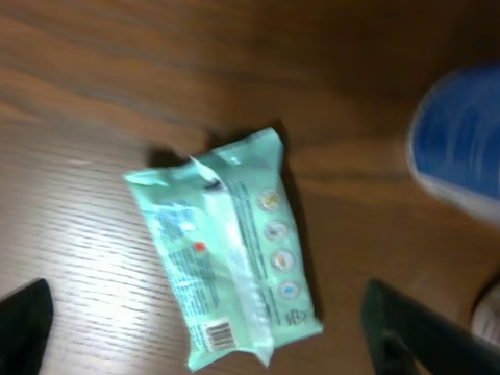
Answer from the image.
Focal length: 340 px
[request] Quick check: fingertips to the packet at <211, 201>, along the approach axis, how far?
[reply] ~0.078 m.
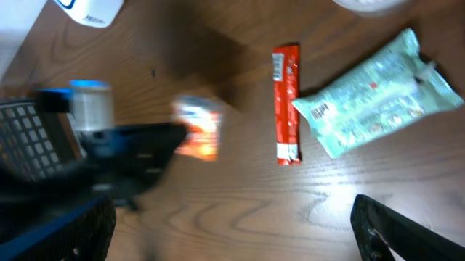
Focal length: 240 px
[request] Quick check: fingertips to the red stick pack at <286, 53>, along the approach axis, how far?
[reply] ~0.223 m.
